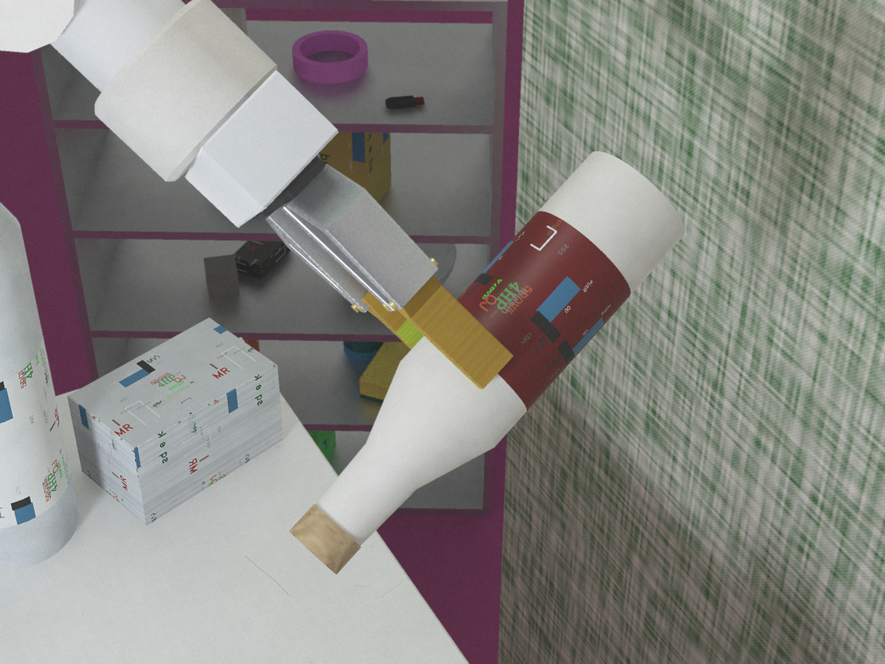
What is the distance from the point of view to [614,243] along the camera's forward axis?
71.1 centimetres

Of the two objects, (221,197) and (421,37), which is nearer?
(221,197)

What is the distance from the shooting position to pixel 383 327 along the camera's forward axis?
204.0 cm

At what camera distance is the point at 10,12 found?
663 millimetres

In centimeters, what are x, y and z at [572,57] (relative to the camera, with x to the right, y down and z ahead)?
(9.5, -20.0, 112.0)

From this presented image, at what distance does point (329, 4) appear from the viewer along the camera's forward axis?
1731 millimetres

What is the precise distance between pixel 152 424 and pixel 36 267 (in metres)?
1.783

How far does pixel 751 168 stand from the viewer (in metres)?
0.964

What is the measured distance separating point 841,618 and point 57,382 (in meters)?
1.689

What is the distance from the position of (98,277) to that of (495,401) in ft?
4.785

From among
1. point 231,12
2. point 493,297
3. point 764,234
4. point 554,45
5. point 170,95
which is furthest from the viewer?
point 231,12

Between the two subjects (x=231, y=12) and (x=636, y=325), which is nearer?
(x=636, y=325)

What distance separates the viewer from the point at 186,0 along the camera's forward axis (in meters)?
1.731

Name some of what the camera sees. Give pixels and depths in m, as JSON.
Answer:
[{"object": "box", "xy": [177, 419], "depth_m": 1.013}]

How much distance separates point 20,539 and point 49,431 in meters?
0.078

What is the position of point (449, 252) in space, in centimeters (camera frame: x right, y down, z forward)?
(1.0, -10.8, 210.0)

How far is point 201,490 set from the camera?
3.476 feet

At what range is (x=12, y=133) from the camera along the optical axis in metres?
3.053
